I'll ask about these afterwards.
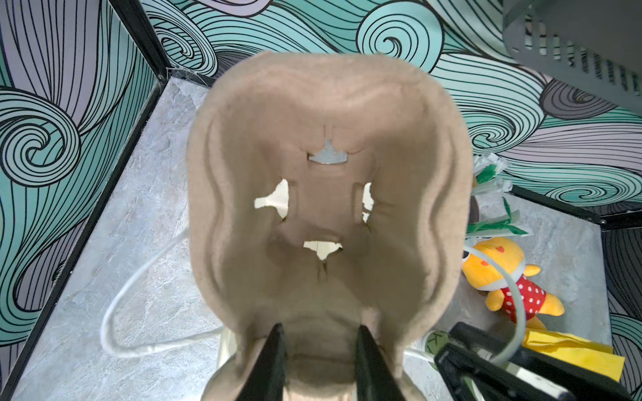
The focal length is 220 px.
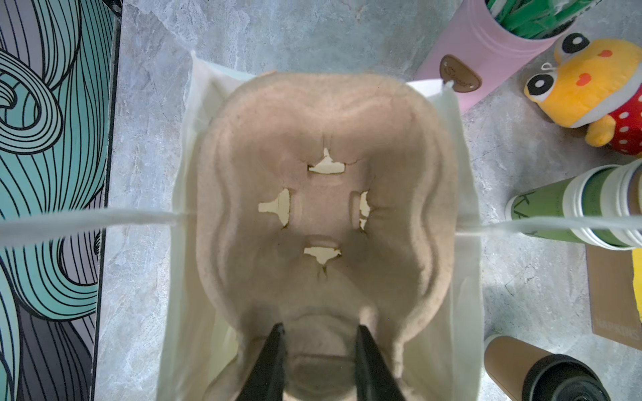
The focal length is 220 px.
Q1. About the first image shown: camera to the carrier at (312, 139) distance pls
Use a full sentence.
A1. From the lens, the carrier at (312, 139) is about 10.9 centimetres away.

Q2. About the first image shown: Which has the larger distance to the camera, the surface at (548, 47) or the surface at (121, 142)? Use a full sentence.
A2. Of the surface at (548, 47) and the surface at (121, 142), the one farther from the camera is the surface at (121, 142).

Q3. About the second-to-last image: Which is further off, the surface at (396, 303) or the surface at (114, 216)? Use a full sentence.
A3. Of the surface at (396, 303) and the surface at (114, 216), the one sitting further away is the surface at (114, 216).

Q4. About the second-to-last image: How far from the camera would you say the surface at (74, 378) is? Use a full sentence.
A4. The surface at (74, 378) has a depth from the camera of 34.0 centimetres.

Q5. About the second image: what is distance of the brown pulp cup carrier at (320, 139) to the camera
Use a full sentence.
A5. The brown pulp cup carrier at (320, 139) has a depth from the camera of 10.8 centimetres.

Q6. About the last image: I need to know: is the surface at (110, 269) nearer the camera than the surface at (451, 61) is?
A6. no

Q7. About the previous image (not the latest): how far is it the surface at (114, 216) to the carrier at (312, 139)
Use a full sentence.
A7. The real-world distance between the surface at (114, 216) and the carrier at (312, 139) is approximately 46.2 centimetres.

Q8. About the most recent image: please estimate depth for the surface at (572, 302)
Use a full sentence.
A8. Looking through the camera, the surface at (572, 302) is about 34.6 centimetres away.

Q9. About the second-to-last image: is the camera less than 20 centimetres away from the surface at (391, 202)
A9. yes

